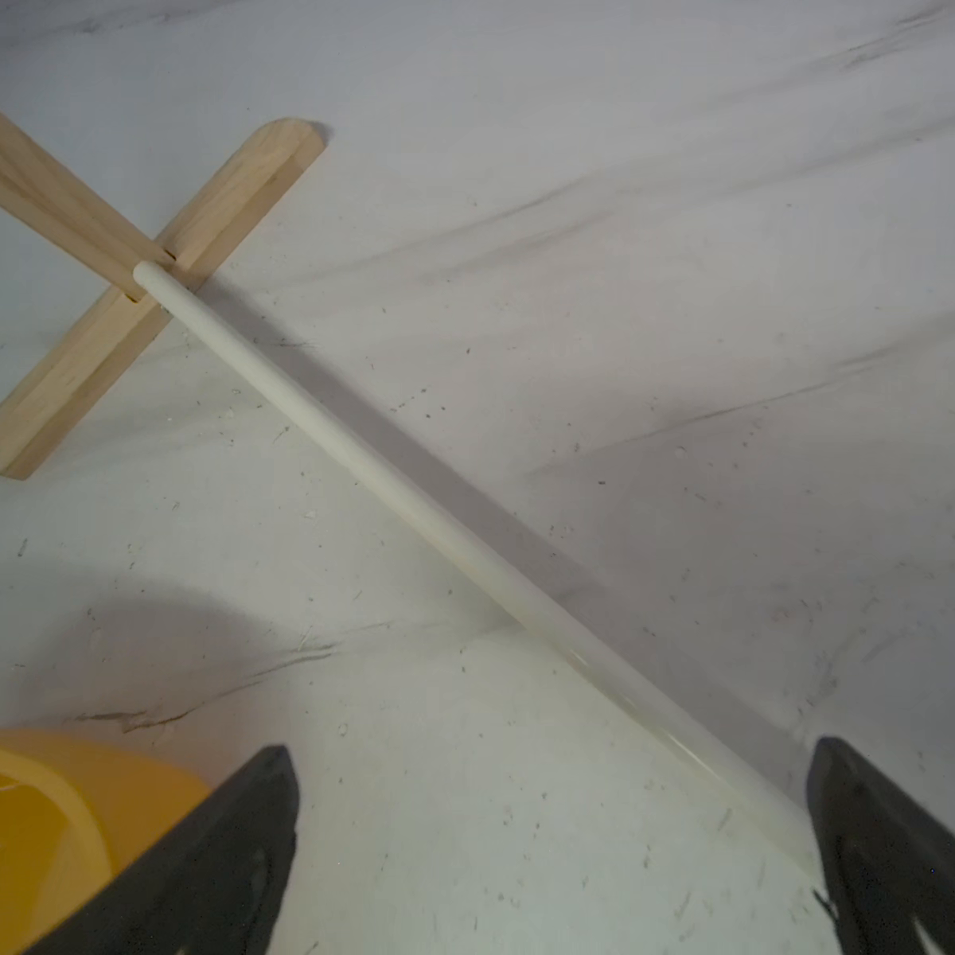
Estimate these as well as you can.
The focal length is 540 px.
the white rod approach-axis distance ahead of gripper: 17.5 centimetres.
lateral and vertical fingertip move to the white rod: Left 14.3 centimetres and up 2.5 centimetres.
